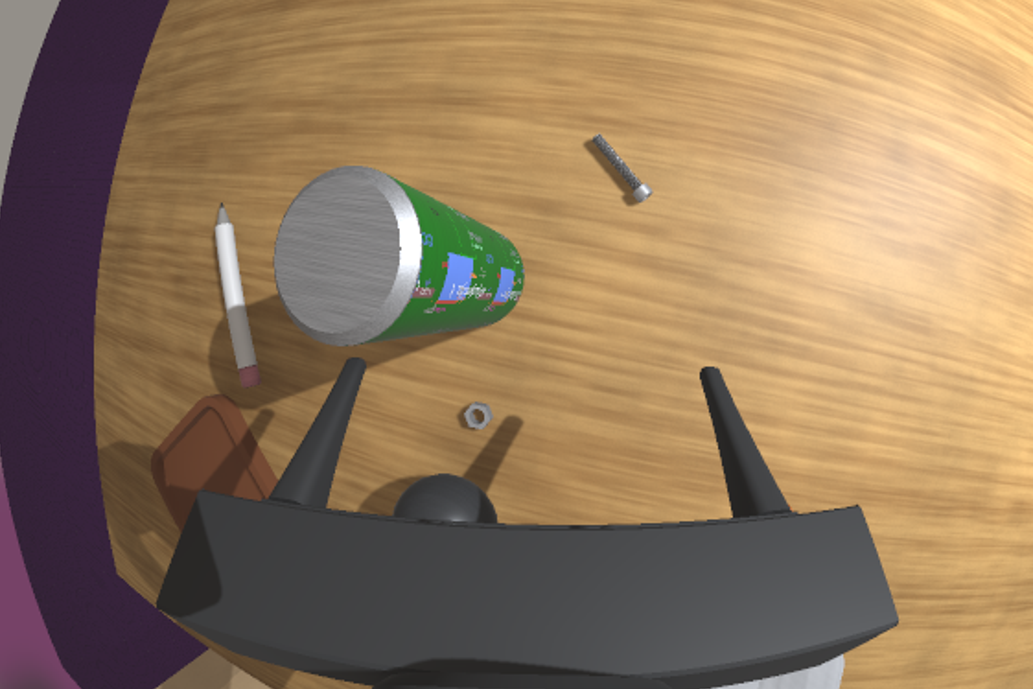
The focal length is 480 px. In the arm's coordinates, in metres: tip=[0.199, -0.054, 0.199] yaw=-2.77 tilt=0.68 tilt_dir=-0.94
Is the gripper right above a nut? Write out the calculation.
Nut: pixel (472, 419)
Going straight down, the gripper lands at: (571, 344)
Gap right in the picture ≈ -0.052 m
Gap up in the picture ≈ -0.043 m
Picture right, in the arm's axes = (cos(yaw), sin(yaw)) = (cos(-2.77), sin(-2.77)) = (-0.932, -0.363)
Picture up, in the arm's axes = (-sin(yaw), cos(yaw)) = (0.363, -0.932)
Move = gap right * picture right + gap up * picture up = -0.052 * (-0.932, -0.363) + (-0.043) * (0.363, -0.932) = (0.033, 0.059) m
Target = tip + move = (0.199, -0.054) + (0.033, 0.059) = (0.232, 0.005) m
Length of the move = sqrt(0.033^2 + 0.059^2) = 0.068 m
Lined up (within 0.02 m)? 0.068 >= 0.02, so no
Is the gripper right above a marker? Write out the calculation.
Marker: pixel (234, 301)
Going straight down, the gripper lands at: (571, 344)
Gap right in the picture ≈ -0.223 m
Gap up in the picture ≈ 0.019 m
Picture right, in the arm's axes = (cos(yaw), sin(yaw)) = (cos(-2.77), sin(-2.77)) = (-0.932, -0.363)
Picture up, in the arm's axes = (-sin(yaw), cos(yaw)) = (0.363, -0.932)
Move = gap right * picture right + gap up * picture up = -0.223 * (-0.932, -0.363) + 0.019 * (0.363, -0.932) = (0.215, 0.063) m
Target = tip + move = (0.199, -0.054) + (0.215, 0.063) = (0.414, 0.009) m
Length of the move = sqrt(0.215^2 + 0.063^2) = 0.224 m
Lined up (within 0.02 m)? 0.224 >= 0.02, so no
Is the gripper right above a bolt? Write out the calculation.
Bolt: pixel (623, 170)
Going straight down, the gripper lands at: (571, 344)
Gap right in the picture ≈ 0.025 m
Gap up in the picture ≈ 0.090 m
Picture right, in the arm's axes = (cos(yaw), sin(yaw)) = (cos(-2.77), sin(-2.77)) = (-0.932, -0.363)
Picture up, in the arm's axes = (-sin(yaw), cos(yaw)) = (0.363, -0.932)
Move = gap right * picture right + gap up * picture up = 0.025 * (-0.932, -0.363) + 0.090 * (0.363, -0.932) = (0.009, -0.093) m
Target = tip + move = (0.199, -0.054) + (0.009, -0.093) = (0.208, -0.147) m
Length of the move = sqrt(0.009^2 + (-0.093)^2) = 0.093 m
Lined up (within 0.02 m)? 0.093 >= 0.02, so no
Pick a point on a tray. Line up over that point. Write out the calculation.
Tray: pixel (210, 457)
Going straight down, the gripper lands at: (571, 344)
Gap right in the picture ≈ -0.271 m
Gap up in the picture ≈ -0.101 m
Picture right, in the arm's axes = (cos(yaw), sin(yaw)) = (cos(-2.77), sin(-2.77)) = (-0.932, -0.363)
Picture up, in the arm's axes = (-sin(yaw), cos(yaw)) = (0.363, -0.932)
Move = gap right * picture right + gap up * picture up = -0.271 * (-0.932, -0.363) + (-0.101) * (0.363, -0.932) = (0.216, 0.193) m
Target = tip + move = (0.199, -0.054) + (0.216, 0.193) = (0.415, 0.139) m
Length of the move = sqrt(0.216^2 + 0.193^2) = 0.290 m
Already lined up (within 0.02 m)? 0.290 >= 0.02, so no
